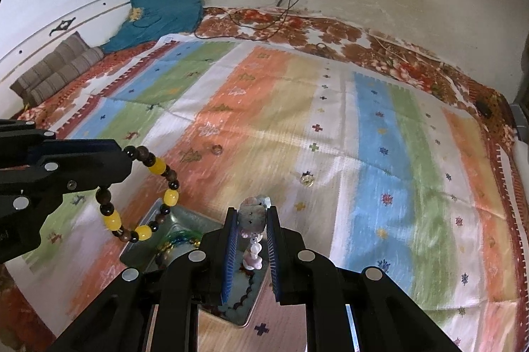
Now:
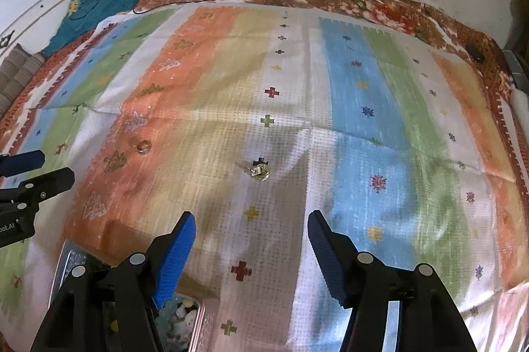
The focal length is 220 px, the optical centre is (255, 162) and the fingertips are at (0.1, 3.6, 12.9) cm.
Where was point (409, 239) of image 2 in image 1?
[407, 242]
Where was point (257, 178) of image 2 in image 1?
[305, 184]
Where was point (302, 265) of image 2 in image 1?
[334, 243]
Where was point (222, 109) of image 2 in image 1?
[282, 134]
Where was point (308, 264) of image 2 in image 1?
[338, 243]
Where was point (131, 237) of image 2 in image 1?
[204, 211]
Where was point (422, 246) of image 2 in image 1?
[417, 249]
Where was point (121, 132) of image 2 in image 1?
[195, 135]
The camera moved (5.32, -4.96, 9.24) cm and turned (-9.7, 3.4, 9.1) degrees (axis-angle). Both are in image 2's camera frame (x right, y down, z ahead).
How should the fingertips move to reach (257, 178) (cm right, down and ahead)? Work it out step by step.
Same point in image 1: (305, 184)
Lens distortion: small
Corrected for the turn = (305, 184) rotated by (9.7, -3.4, -9.1) degrees = (291, 140)
Disparity in y = 140 - 178 = -38 px
Pixels from centre = 140 - 162 = -22 px
Depth = (focal length * move down - pixels from centre * move ahead) / disparity = (220 * (-4.96) - (-22) * 9.24) / (-38) = (-1091.2 - (-203.28)) / (-38) = -887.92 / (-38) = 23.4 cm
Right of the camera = (x - centre x) * depth / focal length = (257 - 255) * 23.4 / 220 = 0.2 cm
Down from the camera = (y - centre y) * depth / focal length = (178 - 162) * 23.4 / 220 = 1.7 cm
From the fingertips = (right, down, depth) - fingertips = (0.2, 1.7, 23.4) - (0.1, 3.6, 12.9) = (0.1, -1.9, 10.5) cm
Between the fingers? no
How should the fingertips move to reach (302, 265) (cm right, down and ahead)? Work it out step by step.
Same point in image 1: (334, 243)
Lens distortion: significant, but it mostly cancels in the depth
Corrected for the turn = (334, 243) rotated by (9.7, -3.4, -9.1) degrees = (325, 190)
Disparity in y = 190 - 265 = -75 px
Pixels from centre = 190 - 162 = 28 px
Depth = (focal length * move down - pixels from centre * move ahead) / disparity = (220 * (-4.96) - 28 * 9.24) / (-75) = (-1091.2 - 258.72) / (-75) = -1349.92 / (-75) = 18.0 cm
Right of the camera ~ 4.3 cm
Down from the camera ~ 9.3 cm
From the fingertips = (right, down, depth) - fingertips = (4.3, 9.3, 18.0) - (0.1, 3.6, 12.9) = (4.2, 5.7, 5.1) cm
Between the fingers? no
